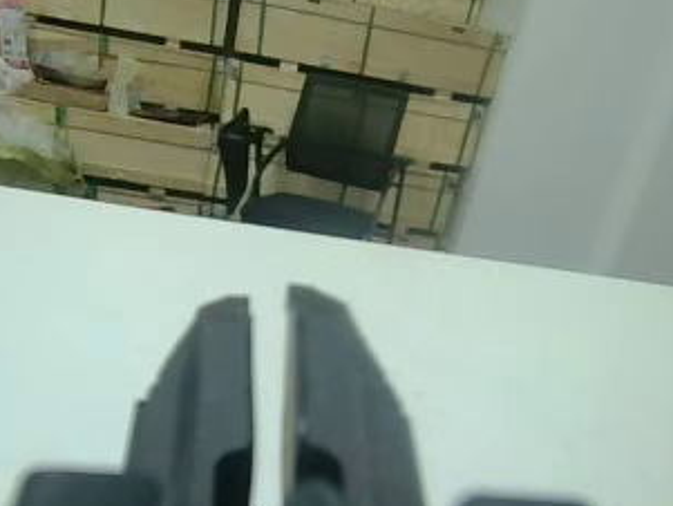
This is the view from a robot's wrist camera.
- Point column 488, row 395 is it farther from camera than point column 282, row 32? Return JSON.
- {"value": false}
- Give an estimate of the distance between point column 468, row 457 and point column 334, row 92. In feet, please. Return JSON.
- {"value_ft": 8.5}
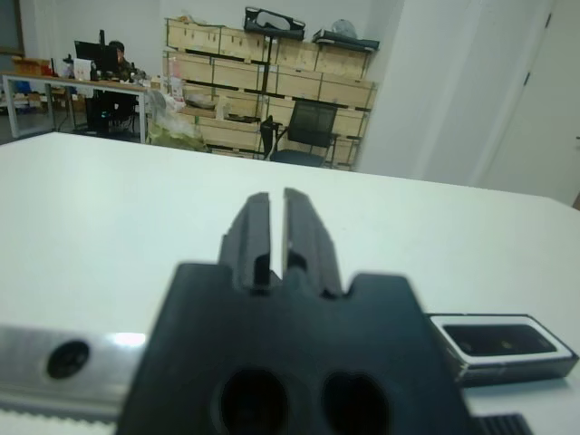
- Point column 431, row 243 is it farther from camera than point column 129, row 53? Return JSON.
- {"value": false}
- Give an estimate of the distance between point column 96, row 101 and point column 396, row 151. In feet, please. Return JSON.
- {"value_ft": 11.4}
